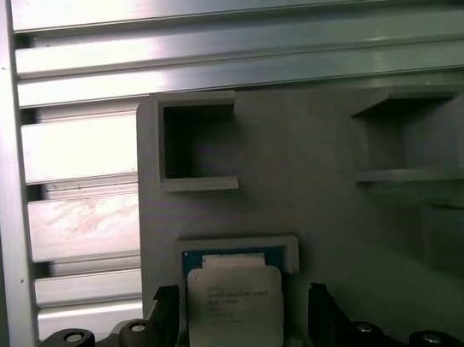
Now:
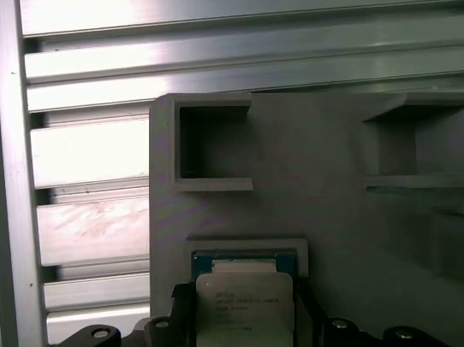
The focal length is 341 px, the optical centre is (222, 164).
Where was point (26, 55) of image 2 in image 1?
[17, 51]
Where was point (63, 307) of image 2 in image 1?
[55, 303]
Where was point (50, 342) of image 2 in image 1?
[40, 338]
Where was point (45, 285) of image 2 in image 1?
[37, 281]
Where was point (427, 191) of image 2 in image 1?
[420, 187]
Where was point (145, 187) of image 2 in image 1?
[136, 183]
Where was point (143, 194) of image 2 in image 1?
[134, 190]
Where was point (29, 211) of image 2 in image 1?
[20, 207]
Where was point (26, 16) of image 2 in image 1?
[16, 12]
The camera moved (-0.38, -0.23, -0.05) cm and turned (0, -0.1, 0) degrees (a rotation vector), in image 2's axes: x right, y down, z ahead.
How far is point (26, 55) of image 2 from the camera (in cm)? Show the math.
Match in image 1: (17, 51)
Lens distortion: small
With the camera's turn undone = (17, 51) rotated by (0, 0.1, 0) degrees = (18, 51)
Parallax in x = 18 - 26 = -8 px, too small to triangulate
Depth: about 17.7 cm
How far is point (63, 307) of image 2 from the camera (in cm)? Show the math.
Match in image 1: (55, 303)
Lens distortion: small
With the camera's turn undone = (55, 303) rotated by (0, 0.1, 0) degrees = (56, 303)
Parallax in x = 56 - 63 = -7 px, too small to triangulate
Depth: about 17.3 cm
